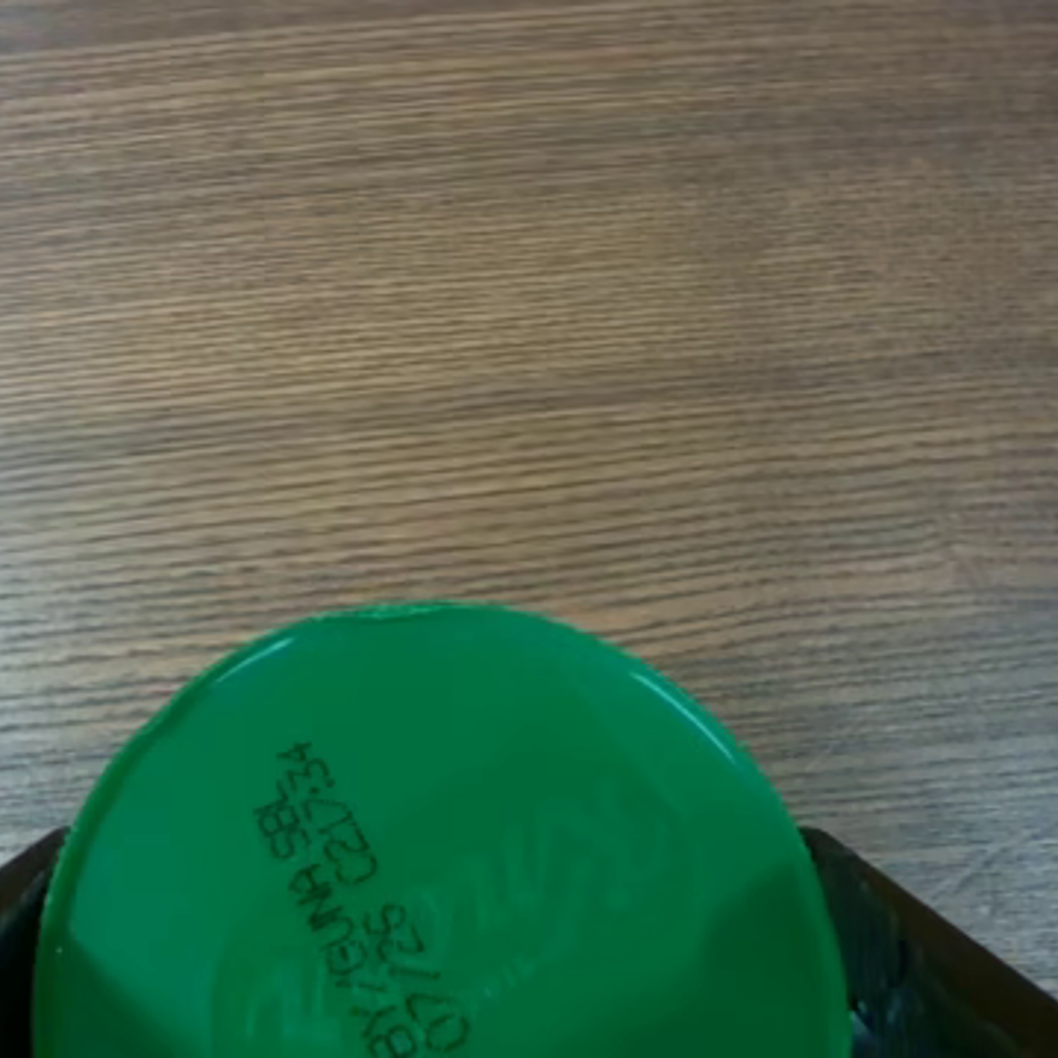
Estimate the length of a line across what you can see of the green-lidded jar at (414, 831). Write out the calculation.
Actual span ≈ 5.6 cm
Edge pixels: (74, 831), (794, 831)
Apparent span = 794 - 74 = 720 px
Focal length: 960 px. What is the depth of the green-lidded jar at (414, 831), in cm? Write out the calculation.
Distance from the camera = focal length * actual span / apparent span = 960 * 5.6 / 720 = 7.5 cm
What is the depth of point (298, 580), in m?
0.182
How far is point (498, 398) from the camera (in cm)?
19.3
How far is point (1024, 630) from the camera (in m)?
0.180
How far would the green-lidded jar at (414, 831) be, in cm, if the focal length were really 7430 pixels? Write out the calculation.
Distance from the camera = focal length * actual span / apparent span = 7430 * 5.6 / 720 = 57.8 cm
